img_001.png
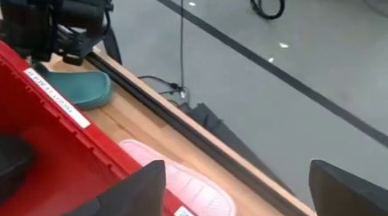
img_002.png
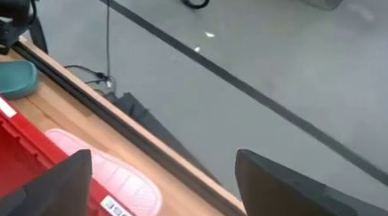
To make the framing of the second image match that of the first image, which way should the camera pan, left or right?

left

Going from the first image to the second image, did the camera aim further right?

yes

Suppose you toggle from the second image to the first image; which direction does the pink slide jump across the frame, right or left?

right

